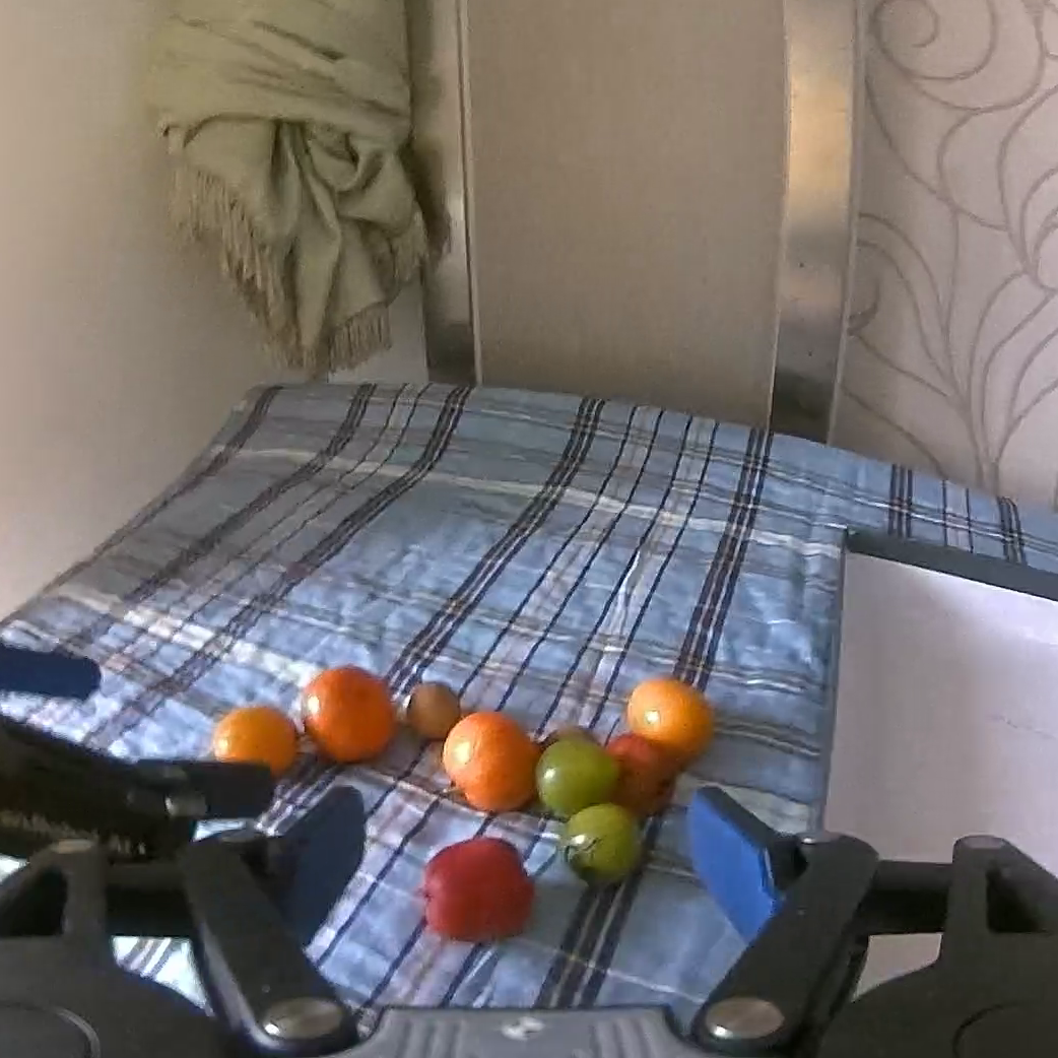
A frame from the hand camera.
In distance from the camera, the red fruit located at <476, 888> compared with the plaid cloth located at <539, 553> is closer.
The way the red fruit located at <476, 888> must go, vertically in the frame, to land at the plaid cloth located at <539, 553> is up.
